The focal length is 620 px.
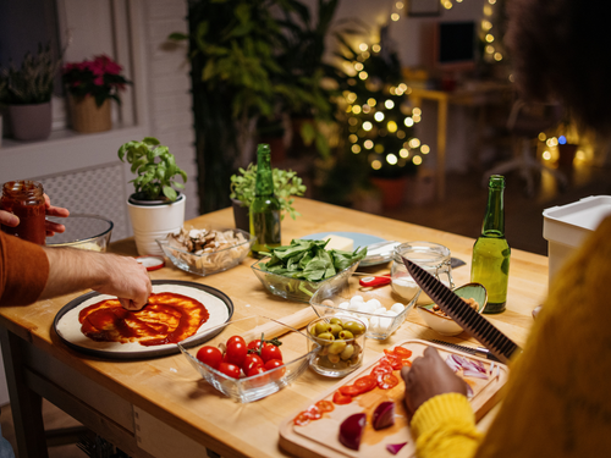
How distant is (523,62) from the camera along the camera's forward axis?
70 centimetres

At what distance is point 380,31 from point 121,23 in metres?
2.65

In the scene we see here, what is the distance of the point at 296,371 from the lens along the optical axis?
1.14 meters

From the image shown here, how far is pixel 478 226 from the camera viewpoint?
4813 millimetres

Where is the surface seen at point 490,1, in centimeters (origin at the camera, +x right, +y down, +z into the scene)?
(192, -236, 636)

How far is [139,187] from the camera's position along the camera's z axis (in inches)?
71.3

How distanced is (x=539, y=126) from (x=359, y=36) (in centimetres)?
180

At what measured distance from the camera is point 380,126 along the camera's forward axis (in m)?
4.97

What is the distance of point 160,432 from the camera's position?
118 centimetres

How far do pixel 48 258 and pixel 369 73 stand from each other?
417 centimetres

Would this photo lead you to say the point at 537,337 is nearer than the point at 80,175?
Yes

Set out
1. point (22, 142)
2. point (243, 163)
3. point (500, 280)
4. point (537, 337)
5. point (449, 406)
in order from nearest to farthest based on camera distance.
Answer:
point (537, 337) < point (449, 406) < point (500, 280) < point (22, 142) < point (243, 163)

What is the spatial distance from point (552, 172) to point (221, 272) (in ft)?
15.8

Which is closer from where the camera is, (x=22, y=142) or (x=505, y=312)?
(x=505, y=312)

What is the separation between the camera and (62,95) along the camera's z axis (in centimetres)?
323

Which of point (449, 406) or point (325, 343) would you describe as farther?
point (325, 343)

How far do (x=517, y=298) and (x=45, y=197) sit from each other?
3.91ft

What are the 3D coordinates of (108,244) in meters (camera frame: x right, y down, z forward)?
(-0.58, 0.05, 1.84)

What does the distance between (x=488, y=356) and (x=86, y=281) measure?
2.56 feet

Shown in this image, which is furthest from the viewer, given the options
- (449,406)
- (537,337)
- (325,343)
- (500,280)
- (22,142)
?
(22,142)

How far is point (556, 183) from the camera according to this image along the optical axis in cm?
589

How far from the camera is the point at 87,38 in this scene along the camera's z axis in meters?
3.20

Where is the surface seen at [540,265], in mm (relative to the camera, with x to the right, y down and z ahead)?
(667, 104, 1735)
